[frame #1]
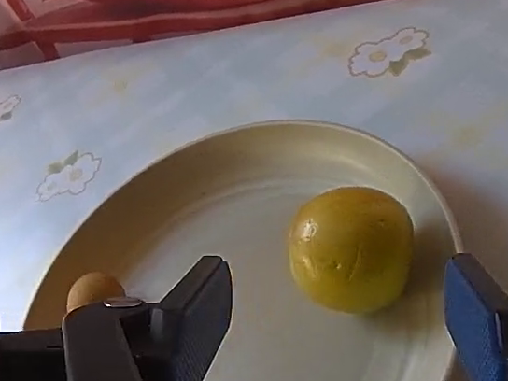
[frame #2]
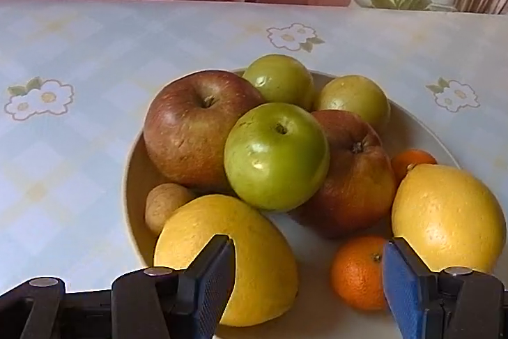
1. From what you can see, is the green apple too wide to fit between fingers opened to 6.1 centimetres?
no
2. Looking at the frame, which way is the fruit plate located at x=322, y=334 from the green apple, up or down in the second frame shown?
down
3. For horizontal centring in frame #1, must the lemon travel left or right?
left
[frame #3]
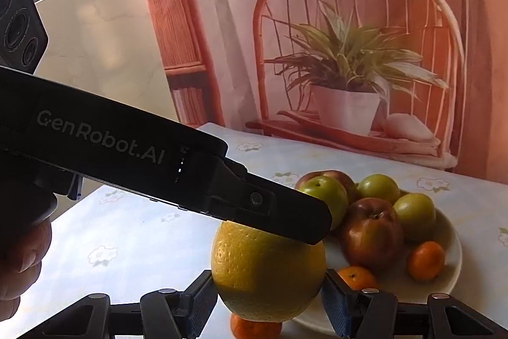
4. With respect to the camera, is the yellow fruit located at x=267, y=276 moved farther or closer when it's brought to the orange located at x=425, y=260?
farther
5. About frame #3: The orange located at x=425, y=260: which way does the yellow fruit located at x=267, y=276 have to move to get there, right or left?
right
